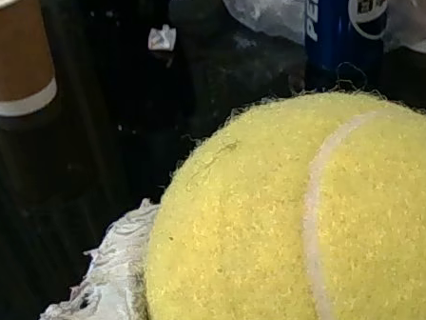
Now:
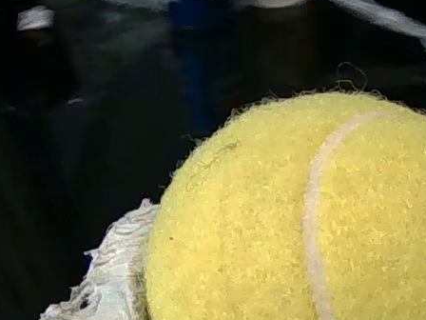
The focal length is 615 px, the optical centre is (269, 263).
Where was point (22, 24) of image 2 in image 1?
[151, 43]
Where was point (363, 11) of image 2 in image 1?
out of view
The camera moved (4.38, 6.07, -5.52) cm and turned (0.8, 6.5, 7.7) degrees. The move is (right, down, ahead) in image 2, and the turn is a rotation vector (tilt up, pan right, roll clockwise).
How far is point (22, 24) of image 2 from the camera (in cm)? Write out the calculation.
Same point in image 1: (151, 43)
Lens distortion: small
With the camera's turn undone = (151, 43) rotated by (-0.8, -6.5, -7.7) degrees = (49, 69)
Parallax in y = 69 − 24 = 45 px
Pixels from centre = 69 − 263 = -194 px
Depth = (focal length × move down − pixels from centre × move ahead) / parallax = (615 × 6.07 − (-194) × (-5.52)) / 45 = (3733.05 − 1070.88) / 45 = 2662.17 / 45 = 59.2 cm
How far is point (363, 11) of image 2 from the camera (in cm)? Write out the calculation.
Same point in image 1: out of view, so can't triangulate
Depth by eye ≈ 52.3 cm
